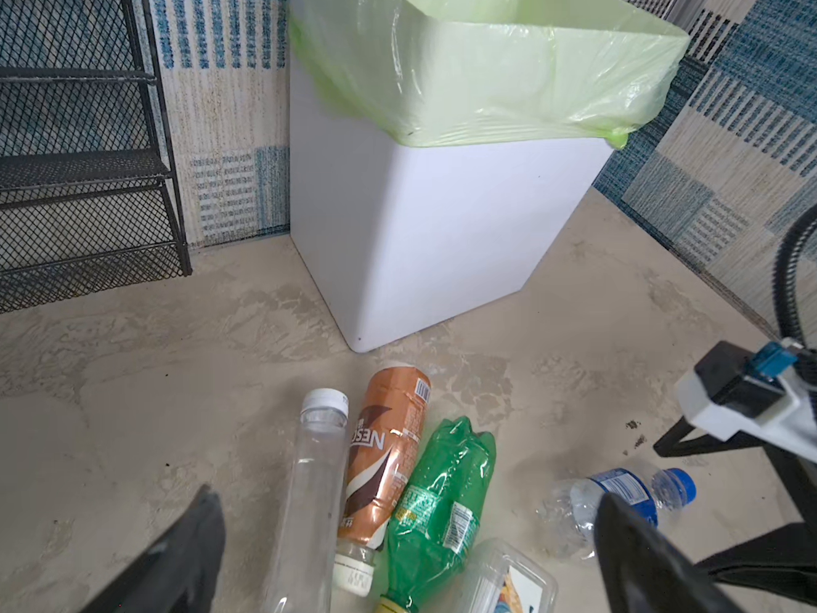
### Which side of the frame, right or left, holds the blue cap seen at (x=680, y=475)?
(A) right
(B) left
(A)

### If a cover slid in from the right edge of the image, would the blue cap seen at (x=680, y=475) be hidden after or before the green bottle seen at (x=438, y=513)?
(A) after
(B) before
(B)

